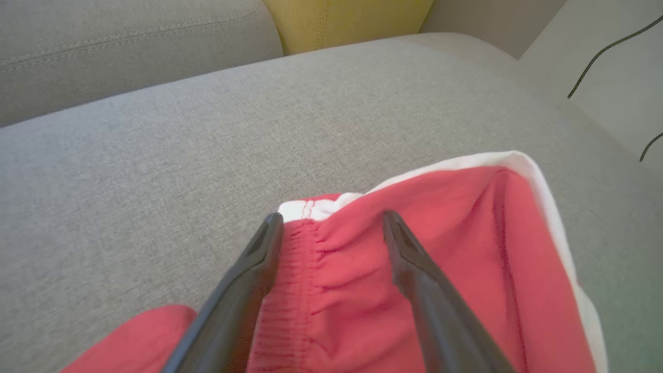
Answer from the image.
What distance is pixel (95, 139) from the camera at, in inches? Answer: Pixel (95, 139) appears at a camera distance of 6.0in.
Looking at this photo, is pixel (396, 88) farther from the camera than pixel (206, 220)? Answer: Yes.
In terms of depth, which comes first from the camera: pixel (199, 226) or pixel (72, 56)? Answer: Measured from the camera, the closer of pixel (199, 226) and pixel (72, 56) is pixel (199, 226).
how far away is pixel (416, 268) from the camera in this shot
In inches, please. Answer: The depth of pixel (416, 268) is 3.0in.
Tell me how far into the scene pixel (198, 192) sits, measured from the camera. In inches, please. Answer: Pixel (198, 192) lies at roughly 5.6in from the camera.
